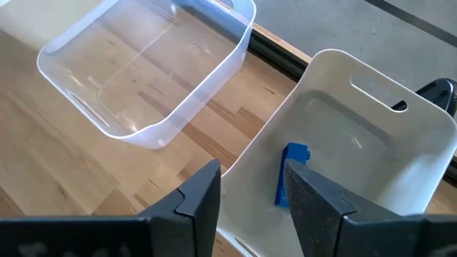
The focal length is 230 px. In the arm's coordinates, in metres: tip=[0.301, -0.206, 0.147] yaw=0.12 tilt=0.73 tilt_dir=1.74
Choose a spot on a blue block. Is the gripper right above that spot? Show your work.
Blue block: at (295, 152)
Going straight down, the gripper lands at: (248, 197)
Gap right in the picture ≈ 0.047 m
Gap up in the picture ≈ 0.042 m
Picture right, in the arm's axes = (cos(yaw), sin(yaw)) = (cos(0.12), sin(0.12)) = (0.993, 0.120)
Picture up, in the arm's axes = (-sin(yaw), cos(yaw)) = (-0.120, 0.993)
Move = gap right * picture right + gap up * picture up = 0.047 * (0.993, 0.120) + 0.042 * (-0.120, 0.993) = (0.042, 0.047) m
Target = tip + move = (0.301, -0.206) + (0.042, 0.047) = (0.343, -0.159) m
Distance to move = sqrt(0.042^2 + 0.047^2) = 0.063 m
Lined up (within 0.02 m)? 0.063 >= 0.02, so no
